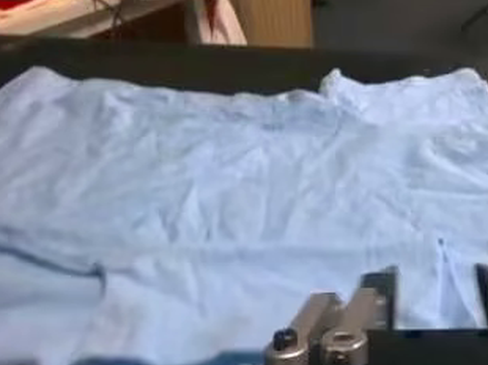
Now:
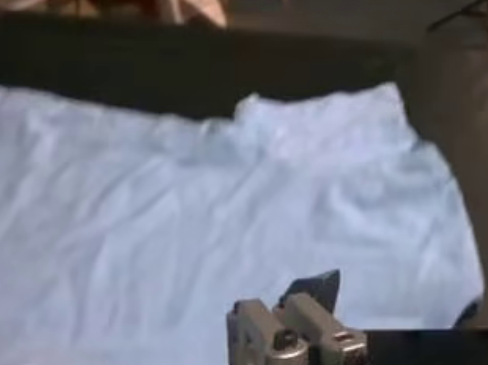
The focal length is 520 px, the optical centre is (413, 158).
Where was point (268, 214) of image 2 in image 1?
[359, 167]
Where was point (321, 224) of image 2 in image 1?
[416, 175]
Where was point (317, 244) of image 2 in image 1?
[414, 191]
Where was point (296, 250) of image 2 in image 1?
[395, 196]
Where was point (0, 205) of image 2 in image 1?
[83, 162]
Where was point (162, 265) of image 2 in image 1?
[255, 207]
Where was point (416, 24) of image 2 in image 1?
hidden
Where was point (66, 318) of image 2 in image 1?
[159, 251]
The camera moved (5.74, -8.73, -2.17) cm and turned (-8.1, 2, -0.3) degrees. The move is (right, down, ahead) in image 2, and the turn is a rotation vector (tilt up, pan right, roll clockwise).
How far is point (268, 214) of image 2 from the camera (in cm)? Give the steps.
Match in image 1: (359, 167)
Lens distortion: small
Without the rotation = (359, 167) rotated by (8.1, -2, 0.3) degrees = (340, 93)
Disparity in y = 93 − 214 = -121 px
Pixels from centre = 93 − 158 = -65 px
Depth = (focal length × move down − pixels from centre × move ahead) ÷ disparity = (520 × (-8.73) − (-65) × (-2.17)) ÷ (-121) = (-4539.6 − 141.05) ÷ (-121) = -4680.65 ÷ (-121) = 38.7 cm
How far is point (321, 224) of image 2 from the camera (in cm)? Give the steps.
Match in image 1: (416, 175)
Lens distortion: small
Without the rotation = (416, 175) rotated by (8.1, -2, 0.3) degrees = (398, 101)
Disparity in y = 101 − 224 = -123 px
Pixels from centre = 101 − 158 = -57 px
Depth = (focal length × move down − pixels from centre × move ahead) ÷ disparity = (520 × (-8.73) − (-57) × (-2.17)) ÷ (-123) = (-4539.6 − 123.69) ÷ (-123) = -4663.29 ÷ (-123) = 37.9 cm
